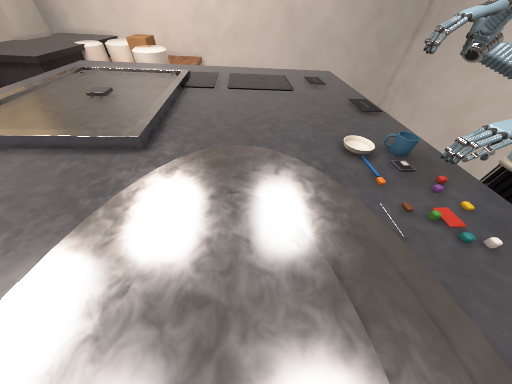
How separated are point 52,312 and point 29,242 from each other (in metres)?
0.28

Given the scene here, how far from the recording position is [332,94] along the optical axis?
1430mm

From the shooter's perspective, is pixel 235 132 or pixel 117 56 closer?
pixel 235 132

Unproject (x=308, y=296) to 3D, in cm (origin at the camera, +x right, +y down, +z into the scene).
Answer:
(10.2, 20.2, 35.4)

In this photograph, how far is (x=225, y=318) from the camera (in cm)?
32.3

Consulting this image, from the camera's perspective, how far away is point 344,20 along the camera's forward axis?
8.692ft

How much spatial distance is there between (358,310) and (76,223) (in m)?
0.73

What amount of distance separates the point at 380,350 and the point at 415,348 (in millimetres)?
63

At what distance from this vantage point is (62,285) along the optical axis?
356 mm

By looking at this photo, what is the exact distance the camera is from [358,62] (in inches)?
119.39

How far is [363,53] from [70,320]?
414.2 centimetres

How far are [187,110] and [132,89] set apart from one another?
1.418 ft

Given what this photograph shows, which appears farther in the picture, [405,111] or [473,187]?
[405,111]

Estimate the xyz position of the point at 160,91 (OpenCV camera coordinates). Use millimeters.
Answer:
(-613, -645, 1174)

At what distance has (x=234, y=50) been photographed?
2.81 metres

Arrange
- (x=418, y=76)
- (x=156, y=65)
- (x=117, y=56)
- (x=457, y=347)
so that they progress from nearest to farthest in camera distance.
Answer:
1. (x=457, y=347)
2. (x=156, y=65)
3. (x=117, y=56)
4. (x=418, y=76)

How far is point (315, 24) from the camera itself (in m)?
2.66

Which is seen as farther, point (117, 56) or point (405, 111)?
point (405, 111)

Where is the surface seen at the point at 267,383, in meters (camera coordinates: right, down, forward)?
(0.017, 0.282, 0.270)

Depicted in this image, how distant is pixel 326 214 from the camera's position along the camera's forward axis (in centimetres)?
51.3

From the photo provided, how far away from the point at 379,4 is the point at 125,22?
138.97 inches

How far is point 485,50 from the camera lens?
80.3cm

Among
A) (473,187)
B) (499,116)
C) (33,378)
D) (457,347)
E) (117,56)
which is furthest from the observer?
(117,56)
